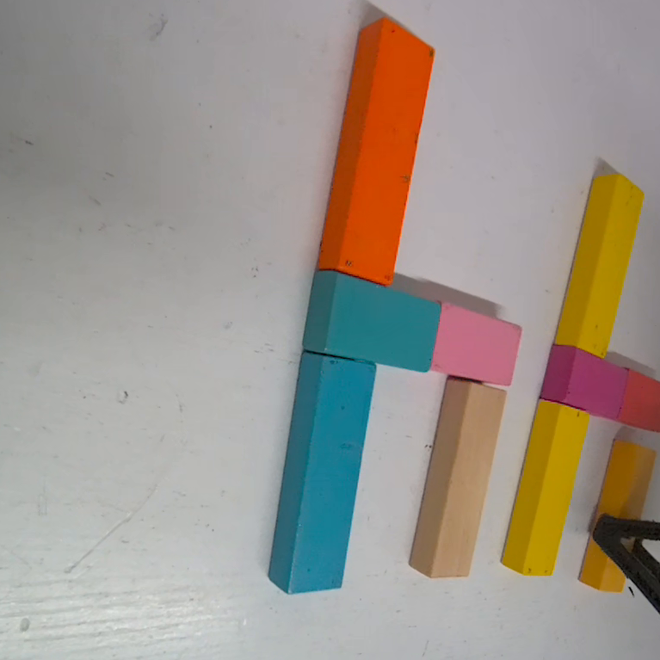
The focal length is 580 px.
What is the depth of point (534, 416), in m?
0.323
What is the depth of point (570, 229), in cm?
31.4
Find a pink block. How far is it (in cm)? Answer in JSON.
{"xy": [478, 342], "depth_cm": 26.6}
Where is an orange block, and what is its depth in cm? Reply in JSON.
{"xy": [392, 56], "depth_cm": 21.8}
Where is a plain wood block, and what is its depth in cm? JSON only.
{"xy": [472, 404], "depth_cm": 27.2}
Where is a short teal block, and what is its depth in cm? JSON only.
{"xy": [375, 324], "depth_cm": 23.1}
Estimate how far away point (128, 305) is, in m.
0.191
